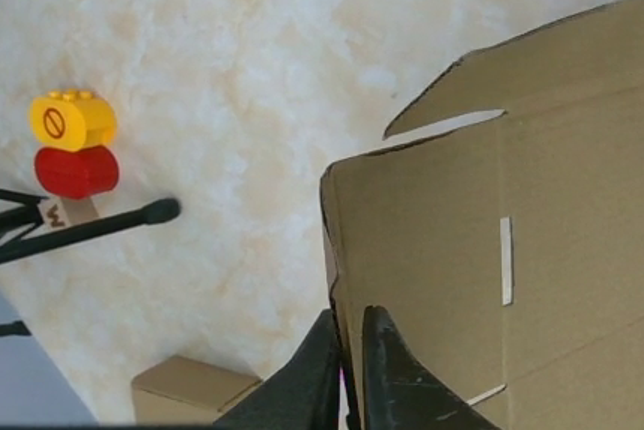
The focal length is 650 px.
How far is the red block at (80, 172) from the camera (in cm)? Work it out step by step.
Physical size ≈ 6.3 cm
Endpoints: (36, 174), (117, 172)
Size in pixels = sqrt((117 - 36)^2 + (174 - 172)^2) = 81 px
Depth = focal length * physical size / size in pixels = 650 * 6.3 / 81 = 50.6 cm
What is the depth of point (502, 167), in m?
0.18
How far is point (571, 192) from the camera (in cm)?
19.6
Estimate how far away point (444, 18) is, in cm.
37.0
